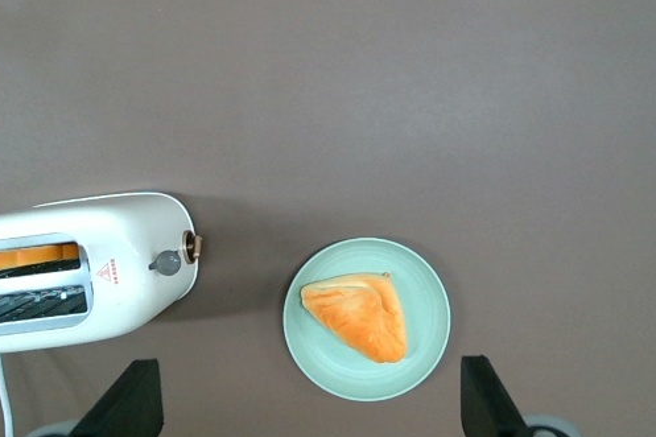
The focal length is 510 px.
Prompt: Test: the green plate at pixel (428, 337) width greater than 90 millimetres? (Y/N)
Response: Y

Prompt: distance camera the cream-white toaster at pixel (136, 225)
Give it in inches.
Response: I'd say 19.1 inches.

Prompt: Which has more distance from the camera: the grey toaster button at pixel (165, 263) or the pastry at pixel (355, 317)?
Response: The more distant is the pastry.

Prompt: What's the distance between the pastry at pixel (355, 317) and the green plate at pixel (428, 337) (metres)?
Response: Somewhere around 0.102 metres.

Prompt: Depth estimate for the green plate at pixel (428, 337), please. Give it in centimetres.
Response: 62.0 centimetres or so.

